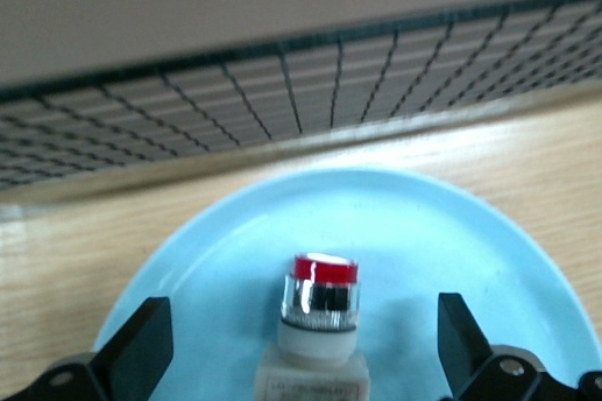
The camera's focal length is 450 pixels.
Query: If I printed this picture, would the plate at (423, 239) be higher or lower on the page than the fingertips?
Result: Higher.
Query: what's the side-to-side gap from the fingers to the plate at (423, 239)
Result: 1.8 inches right.
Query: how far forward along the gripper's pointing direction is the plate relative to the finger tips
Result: 0.8 inches.
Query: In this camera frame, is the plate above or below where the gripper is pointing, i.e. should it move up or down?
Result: Up.
